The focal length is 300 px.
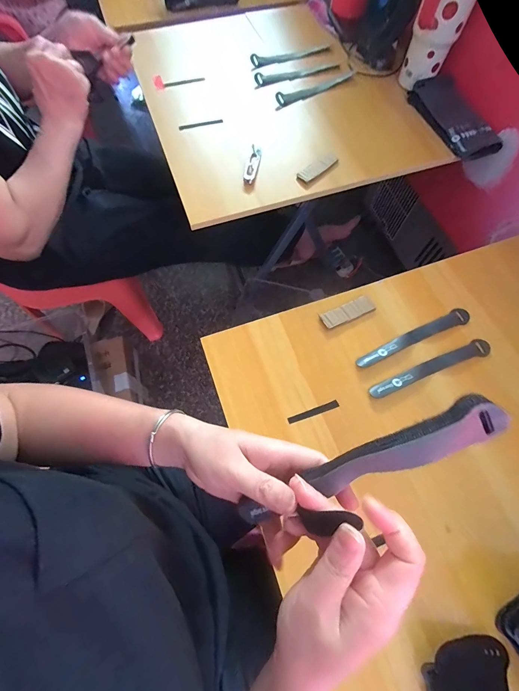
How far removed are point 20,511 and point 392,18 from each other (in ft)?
3.612

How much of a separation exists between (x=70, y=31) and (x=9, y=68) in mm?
203

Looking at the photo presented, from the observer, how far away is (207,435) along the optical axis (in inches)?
9.74

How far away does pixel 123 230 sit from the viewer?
67.0cm

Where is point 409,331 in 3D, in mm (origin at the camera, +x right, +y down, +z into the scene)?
(232, -21, 464)

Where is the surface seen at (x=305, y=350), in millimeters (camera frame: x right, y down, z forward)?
(68, 8, 442)

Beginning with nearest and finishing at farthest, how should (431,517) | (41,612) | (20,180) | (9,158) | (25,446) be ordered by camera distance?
(41,612), (25,446), (431,517), (20,180), (9,158)

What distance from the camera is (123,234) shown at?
67.1 cm

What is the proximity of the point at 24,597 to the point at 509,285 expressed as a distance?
28.18 inches

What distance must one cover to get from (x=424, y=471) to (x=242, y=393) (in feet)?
0.857

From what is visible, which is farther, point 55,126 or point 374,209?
point 374,209

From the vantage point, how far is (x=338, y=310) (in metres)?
0.465

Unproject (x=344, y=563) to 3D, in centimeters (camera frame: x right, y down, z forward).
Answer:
(4.9, 12.6, 17.2)

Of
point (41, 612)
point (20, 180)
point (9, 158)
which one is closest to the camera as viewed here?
point (41, 612)

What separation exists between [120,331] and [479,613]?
3.492ft

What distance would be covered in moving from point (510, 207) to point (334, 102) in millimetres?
452

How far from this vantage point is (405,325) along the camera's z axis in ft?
1.536

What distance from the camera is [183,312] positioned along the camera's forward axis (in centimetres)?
105.2

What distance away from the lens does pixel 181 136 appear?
0.594 meters

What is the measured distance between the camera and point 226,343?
0.444 meters

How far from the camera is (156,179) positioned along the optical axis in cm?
69.8

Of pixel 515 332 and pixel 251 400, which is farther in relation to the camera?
pixel 515 332

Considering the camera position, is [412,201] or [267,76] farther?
[412,201]
